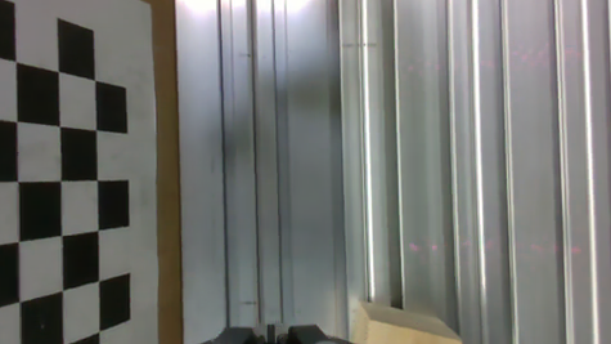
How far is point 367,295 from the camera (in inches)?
16.20

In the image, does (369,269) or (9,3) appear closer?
(9,3)

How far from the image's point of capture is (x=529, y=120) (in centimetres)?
41.4

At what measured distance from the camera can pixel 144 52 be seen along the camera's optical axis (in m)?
0.401

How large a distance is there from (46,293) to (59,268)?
1.5 cm

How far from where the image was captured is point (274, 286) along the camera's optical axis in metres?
0.411

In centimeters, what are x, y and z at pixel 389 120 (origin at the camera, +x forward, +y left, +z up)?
(41.4, -5.9, 3.6)

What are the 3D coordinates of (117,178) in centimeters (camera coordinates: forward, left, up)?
(37.1, 12.1, -0.4)

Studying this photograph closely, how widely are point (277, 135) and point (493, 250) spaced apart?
171mm

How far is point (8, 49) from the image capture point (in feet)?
0.963

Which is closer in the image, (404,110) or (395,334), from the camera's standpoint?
(395,334)

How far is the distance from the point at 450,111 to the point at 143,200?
223 millimetres

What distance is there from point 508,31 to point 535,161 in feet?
0.304

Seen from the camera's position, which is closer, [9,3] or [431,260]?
[9,3]

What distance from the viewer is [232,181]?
0.412m

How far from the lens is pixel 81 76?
1.125ft

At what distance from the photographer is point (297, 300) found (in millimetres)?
411

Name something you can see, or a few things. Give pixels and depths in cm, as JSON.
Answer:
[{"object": "block", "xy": [407, 333], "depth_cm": 34.9}, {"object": "checkerboard", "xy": [8, 179], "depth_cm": 29.2}]
